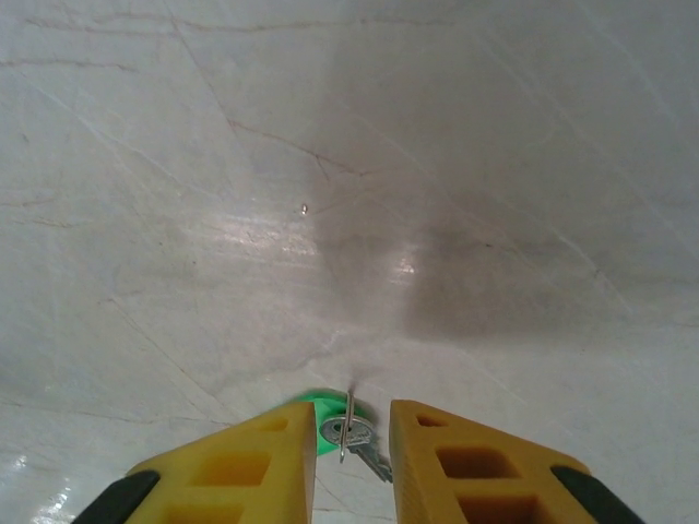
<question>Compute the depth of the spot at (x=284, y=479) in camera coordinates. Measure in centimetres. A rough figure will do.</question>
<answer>6 centimetres.</answer>
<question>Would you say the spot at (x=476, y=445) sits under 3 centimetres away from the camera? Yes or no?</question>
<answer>No.</answer>
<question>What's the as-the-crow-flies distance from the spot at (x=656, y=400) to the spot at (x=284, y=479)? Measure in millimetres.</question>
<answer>89 millimetres.</answer>
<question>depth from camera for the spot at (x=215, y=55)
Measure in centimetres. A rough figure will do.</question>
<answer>7 centimetres.</answer>
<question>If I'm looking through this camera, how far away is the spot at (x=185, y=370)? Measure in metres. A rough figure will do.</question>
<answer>0.13 metres.</answer>
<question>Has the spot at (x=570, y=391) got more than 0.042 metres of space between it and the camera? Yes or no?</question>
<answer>Yes.</answer>
